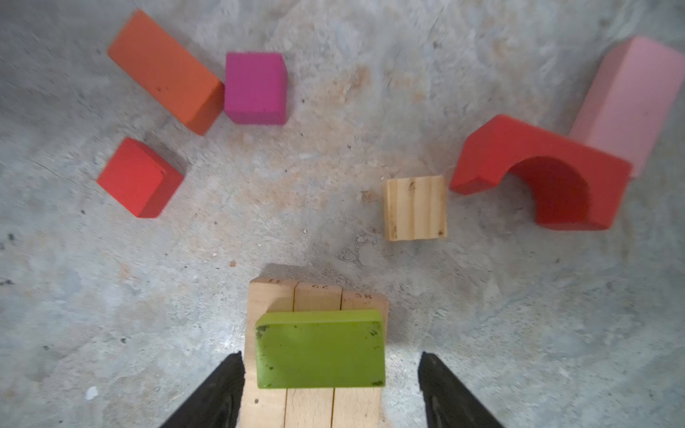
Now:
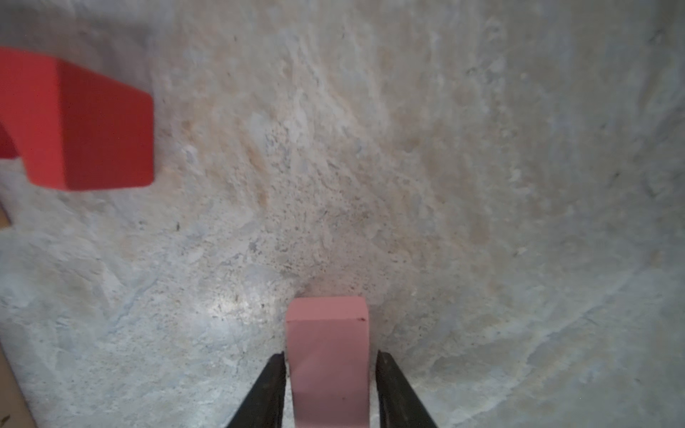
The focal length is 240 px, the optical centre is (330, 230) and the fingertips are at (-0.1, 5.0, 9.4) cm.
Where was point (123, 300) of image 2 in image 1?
[495, 305]
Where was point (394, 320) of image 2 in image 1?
out of view
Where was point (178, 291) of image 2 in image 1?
[542, 306]
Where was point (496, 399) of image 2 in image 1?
out of view
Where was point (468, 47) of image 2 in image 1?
out of view
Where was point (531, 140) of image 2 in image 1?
out of view
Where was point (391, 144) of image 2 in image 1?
out of view
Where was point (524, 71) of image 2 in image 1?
out of view
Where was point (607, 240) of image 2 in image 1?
out of view
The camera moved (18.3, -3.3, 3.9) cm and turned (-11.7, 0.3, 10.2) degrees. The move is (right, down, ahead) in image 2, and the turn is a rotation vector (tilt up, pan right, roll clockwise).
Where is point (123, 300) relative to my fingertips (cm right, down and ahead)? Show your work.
Same point in image 1: (495, 305)
Lens distortion: small
Corrected for the turn = (495, 305) rotated by (11.7, -0.3, -10.2) degrees = (494, 225)
Disparity in x = 494 - 123 = 371 px
Pixels from centre = 494 - 330 = 164 px
Depth = (focal length * move right - pixels from centre * move ahead) / disparity = (240 * 18.3 - 164 * 3.9) / 371 = (4392 - 639.6) / 371 = 3752.4 / 371 = 10.1 cm
Right of the camera ≈ -8.7 cm
Down from the camera ≈ 2.7 cm
From the fingertips = (right, down, depth) - fingertips = (-8.7, 2.7, 10.1) - (-0.1, 5.0, 9.4) = (-8.6, -2.3, 0.7) cm
Between the fingers? no
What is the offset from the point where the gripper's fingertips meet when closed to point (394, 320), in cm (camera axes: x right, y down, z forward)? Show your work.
Same point in image 1: out of view, so can't triangulate
Depth by eye ≈ 9.8 cm
Right of the camera ≈ 2.6 cm
Down from the camera ≈ 3.5 cm
From the fingertips = (right, down, depth) - fingertips = (2.6, 3.5, 9.8) - (-0.1, 5.0, 9.4) = (2.7, -1.5, 0.4) cm
Between the fingers? maybe
